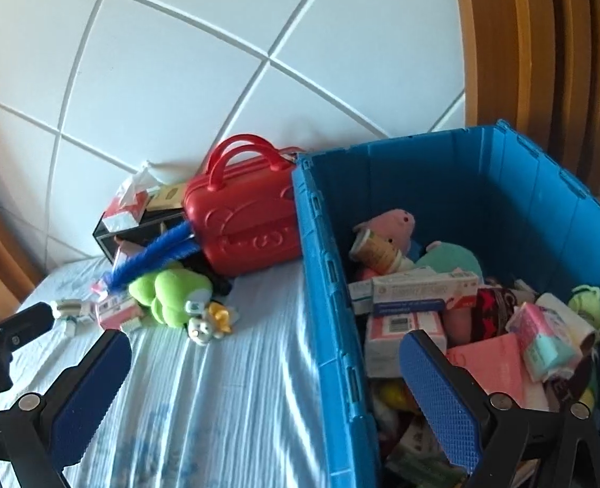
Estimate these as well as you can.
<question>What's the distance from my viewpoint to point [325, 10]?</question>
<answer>54.8 cm, roughly.</answer>
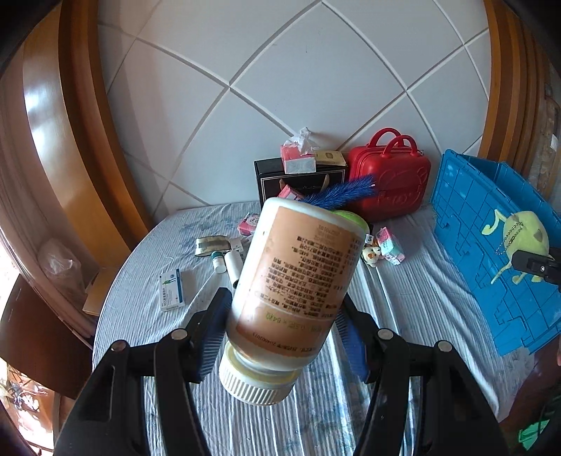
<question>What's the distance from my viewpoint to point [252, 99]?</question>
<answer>56.7 cm, roughly.</answer>
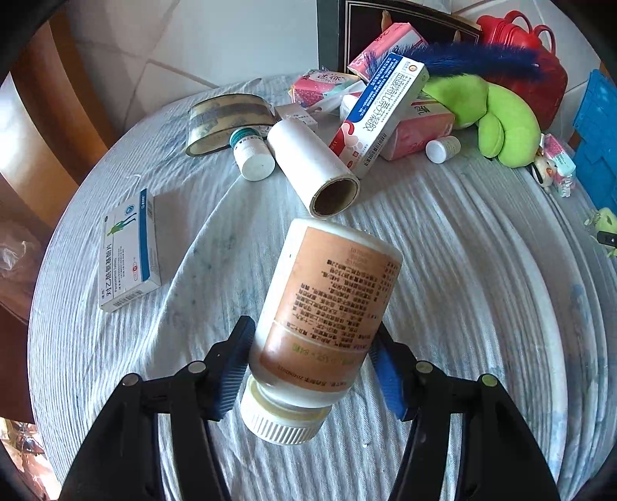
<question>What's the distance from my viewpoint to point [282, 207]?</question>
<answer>20.3 cm, roughly.</answer>
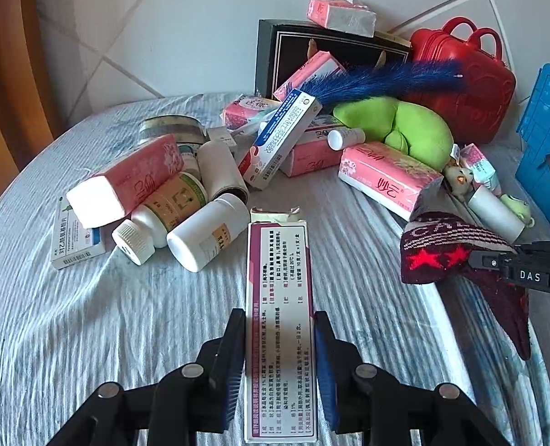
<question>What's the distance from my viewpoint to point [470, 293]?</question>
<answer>26.7 cm, roughly.</answer>
